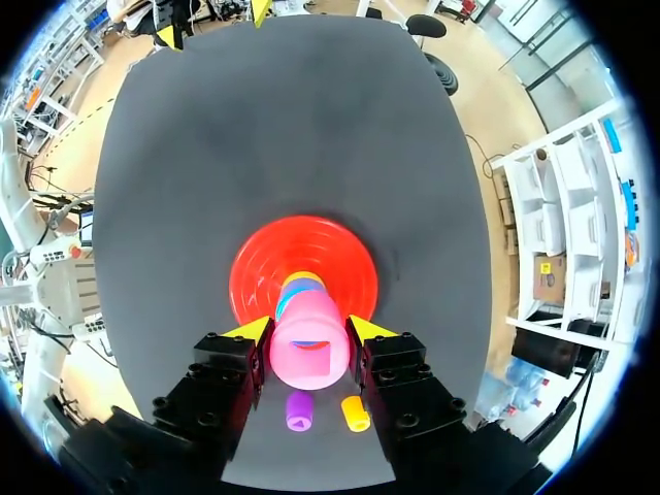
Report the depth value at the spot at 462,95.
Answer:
around 110.3 centimetres
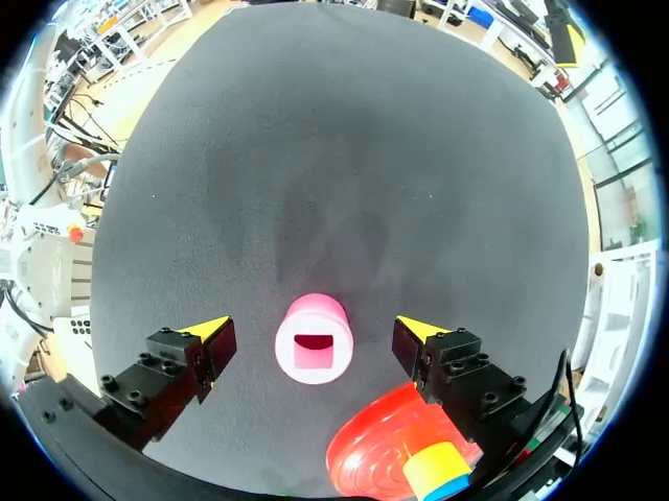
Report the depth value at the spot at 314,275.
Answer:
around 13.8 centimetres
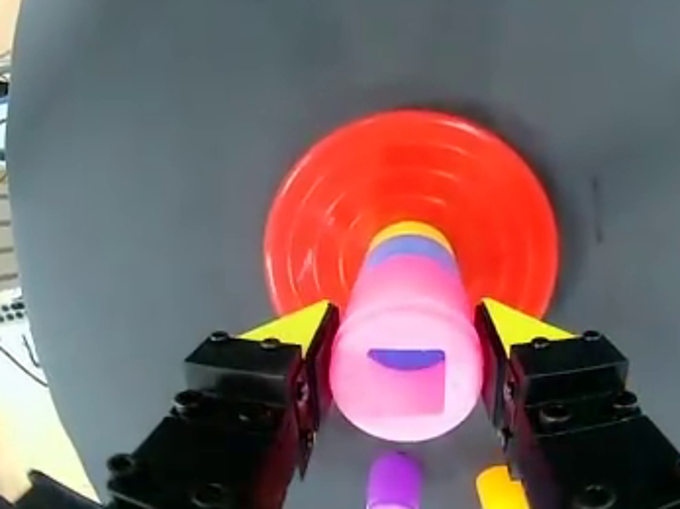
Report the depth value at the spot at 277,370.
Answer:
around 8.2 centimetres
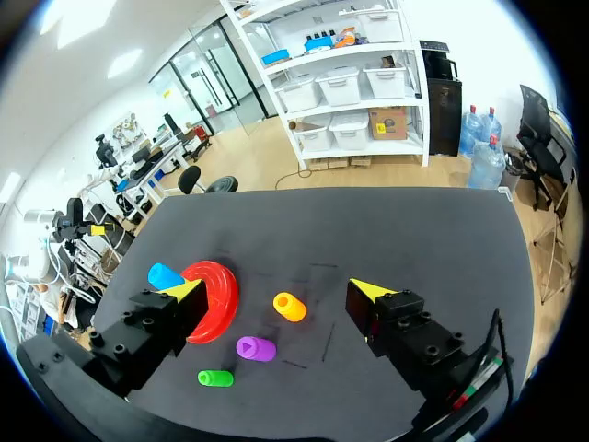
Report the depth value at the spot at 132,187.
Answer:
around 150.1 centimetres
